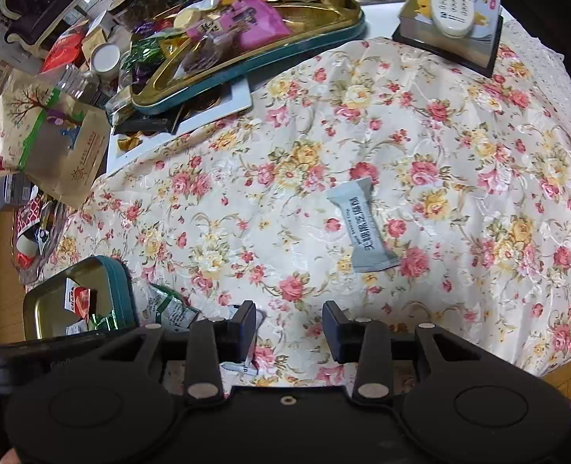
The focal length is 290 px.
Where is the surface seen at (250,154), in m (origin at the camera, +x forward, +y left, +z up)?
(0.296, 0.037, 0.081)

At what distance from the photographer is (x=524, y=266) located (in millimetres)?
193

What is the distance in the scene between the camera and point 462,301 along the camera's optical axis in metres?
0.198

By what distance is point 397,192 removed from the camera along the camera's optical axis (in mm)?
242

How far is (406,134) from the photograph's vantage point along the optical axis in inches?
9.81

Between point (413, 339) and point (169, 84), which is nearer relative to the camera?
point (413, 339)

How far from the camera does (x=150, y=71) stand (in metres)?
0.281

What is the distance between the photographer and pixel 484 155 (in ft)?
0.728

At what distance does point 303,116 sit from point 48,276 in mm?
455

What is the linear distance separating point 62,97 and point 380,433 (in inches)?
19.88

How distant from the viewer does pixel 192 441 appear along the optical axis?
4.1 centimetres

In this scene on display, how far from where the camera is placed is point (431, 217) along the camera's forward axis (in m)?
0.230

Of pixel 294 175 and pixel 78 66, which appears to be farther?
pixel 78 66

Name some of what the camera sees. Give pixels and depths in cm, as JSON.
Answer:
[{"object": "grey wrapped snack", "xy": [362, 230], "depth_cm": 22.5}]

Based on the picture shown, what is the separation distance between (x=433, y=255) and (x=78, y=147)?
45.6 centimetres

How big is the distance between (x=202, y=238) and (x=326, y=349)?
16.5cm

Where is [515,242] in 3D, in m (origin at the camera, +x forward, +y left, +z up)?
(0.200, -0.205, -0.008)
